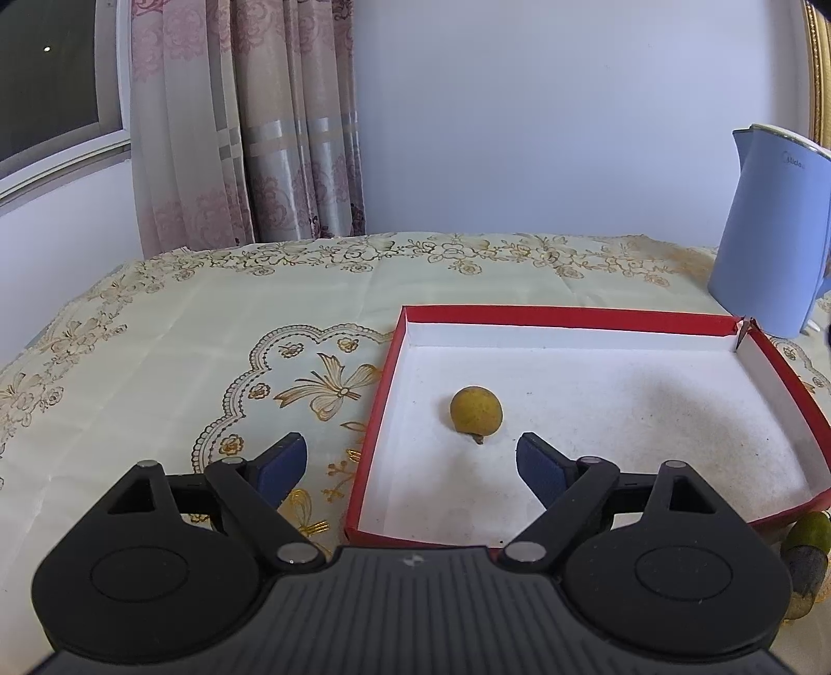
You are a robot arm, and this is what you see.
[request] If I'm looking through this camera, how far away is the floral tablecloth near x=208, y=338?
[reply] 0.333 m
[request] Tell me if the small round yellow-brown fruit would slide into a 0.01 m opening without touching the sides. True or false?
[reply] False
[request] I'd like to know the distance between the shallow red box near x=572, y=314 and the floral tablecloth.
[reply] 0.321 m
[request] closer to camera: the small round yellow-brown fruit or the shallow red box?
[reply] The small round yellow-brown fruit
